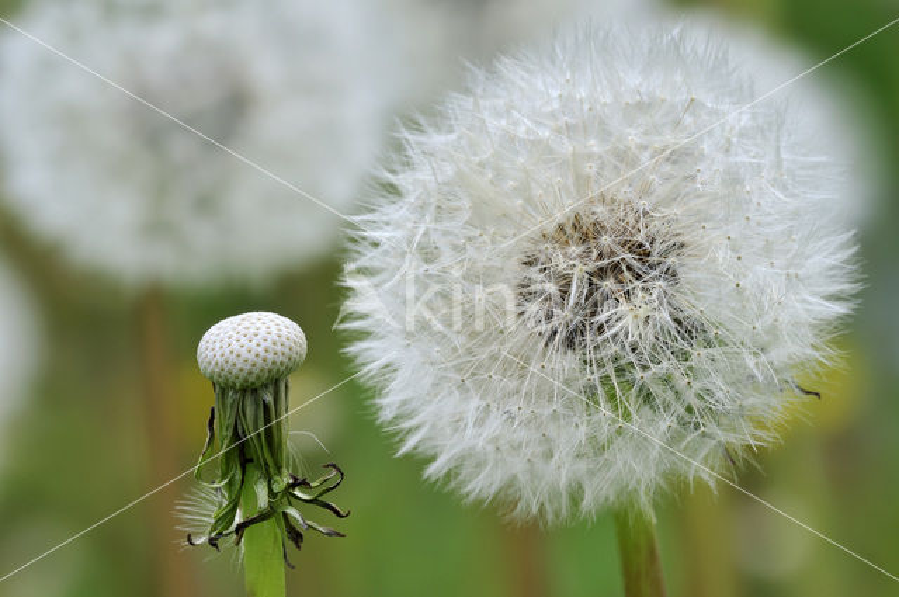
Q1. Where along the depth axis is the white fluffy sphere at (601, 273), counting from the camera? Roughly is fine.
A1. 0.12 meters from the camera.

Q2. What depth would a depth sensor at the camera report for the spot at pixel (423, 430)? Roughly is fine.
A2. About 0.13 meters from the camera.

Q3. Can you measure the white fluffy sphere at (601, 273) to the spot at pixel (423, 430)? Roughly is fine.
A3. Looks like 0.02 meters.

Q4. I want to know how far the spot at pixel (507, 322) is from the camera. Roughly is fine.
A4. Estimated at 0.12 meters.

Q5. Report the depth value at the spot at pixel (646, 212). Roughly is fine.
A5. The spot at pixel (646, 212) sits about 0.12 meters away.

